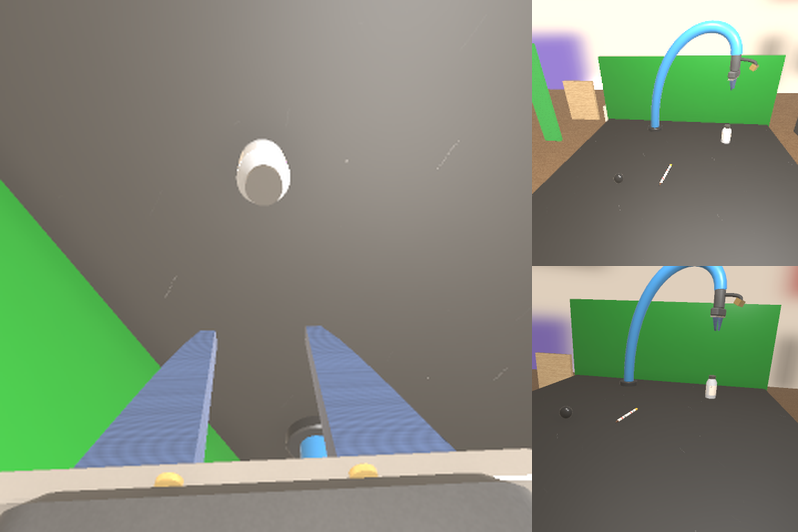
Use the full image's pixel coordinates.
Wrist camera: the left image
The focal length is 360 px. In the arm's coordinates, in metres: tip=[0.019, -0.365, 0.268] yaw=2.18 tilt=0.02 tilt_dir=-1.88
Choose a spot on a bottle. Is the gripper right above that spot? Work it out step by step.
Bottle: at (263, 174)
Where the gripper would land: (257, 189)
Offset right in the picture ≈ 0.005 m
Offset up in the picture ≈ 0.012 m
Picture right, in the arm's axes = (cos(yaw), sin(yaw)) = (cos(2.18), sin(2.18)) = (-0.572, 0.820)
Picture up, in the arm's axes = (-sin(yaw), cos(yaw)) = (-0.820, -0.572)
Move = offset right × picture right + offset up × picture up = 0.005 × (-0.572, 0.820) + 0.012 × (-0.820, -0.572) = (-0.013, -0.003) m
New position = tip + move = (0.019, -0.365) + (-0.013, -0.003) = (0.006, -0.368) m
Length of the move = √((-0.013)² + (-0.003)²) = 0.013 m
Lined up (within 0.02 m)? 0.013 < 0.02, so yes
